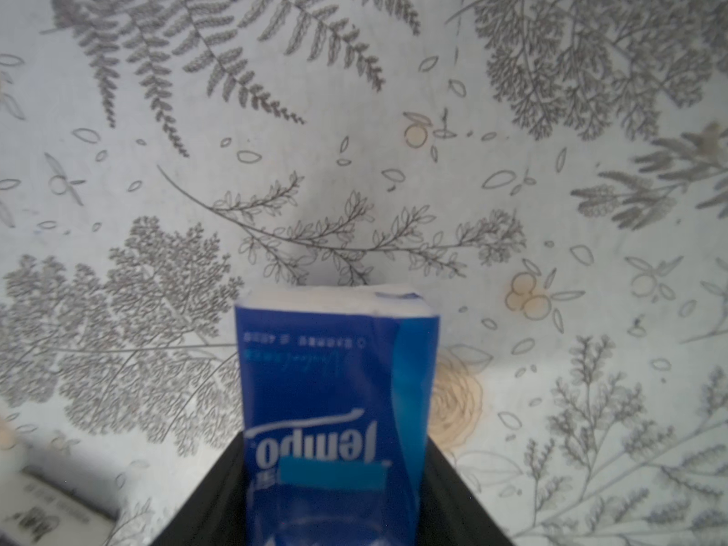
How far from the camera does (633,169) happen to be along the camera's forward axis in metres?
0.115

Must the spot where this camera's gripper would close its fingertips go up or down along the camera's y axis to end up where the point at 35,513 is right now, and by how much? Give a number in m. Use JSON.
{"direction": "down", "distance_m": 0.037}

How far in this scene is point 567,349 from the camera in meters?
0.122

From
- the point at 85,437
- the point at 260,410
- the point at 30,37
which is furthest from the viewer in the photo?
the point at 85,437

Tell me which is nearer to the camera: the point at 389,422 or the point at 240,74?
the point at 389,422

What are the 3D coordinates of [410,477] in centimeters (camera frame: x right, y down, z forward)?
(1.0, 4.5, 7.4)

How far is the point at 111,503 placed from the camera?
0.120 metres

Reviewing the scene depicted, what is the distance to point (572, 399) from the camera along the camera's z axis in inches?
4.92

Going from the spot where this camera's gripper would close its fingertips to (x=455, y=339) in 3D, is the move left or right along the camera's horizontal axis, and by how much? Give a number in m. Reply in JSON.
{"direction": "right", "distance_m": 0.043}

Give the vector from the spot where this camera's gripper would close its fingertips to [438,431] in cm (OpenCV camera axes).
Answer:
(3.8, 0.7, 2.9)

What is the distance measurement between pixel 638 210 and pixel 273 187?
0.127 metres

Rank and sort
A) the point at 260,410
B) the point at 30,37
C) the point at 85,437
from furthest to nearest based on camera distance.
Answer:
the point at 85,437 > the point at 30,37 > the point at 260,410

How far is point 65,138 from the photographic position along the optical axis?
0.327 feet

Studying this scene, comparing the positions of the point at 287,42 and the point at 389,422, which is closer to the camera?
the point at 389,422

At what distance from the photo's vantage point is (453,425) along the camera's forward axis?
4.86 inches

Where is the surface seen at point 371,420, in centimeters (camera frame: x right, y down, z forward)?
(0.1, 3.2, 7.1)

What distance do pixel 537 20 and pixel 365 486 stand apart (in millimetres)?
140

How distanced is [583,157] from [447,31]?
0.061 m

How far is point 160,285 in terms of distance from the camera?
4.29 inches

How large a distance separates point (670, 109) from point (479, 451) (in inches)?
5.06

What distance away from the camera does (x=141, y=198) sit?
104mm

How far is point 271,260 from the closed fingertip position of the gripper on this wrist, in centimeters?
6.2

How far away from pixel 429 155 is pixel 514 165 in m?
0.029

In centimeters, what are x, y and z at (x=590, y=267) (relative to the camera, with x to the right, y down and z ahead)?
(7.9, -0.2, 11.8)

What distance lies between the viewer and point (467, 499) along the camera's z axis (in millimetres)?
69

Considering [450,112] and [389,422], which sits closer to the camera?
[389,422]

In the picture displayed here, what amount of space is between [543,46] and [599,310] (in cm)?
8.7
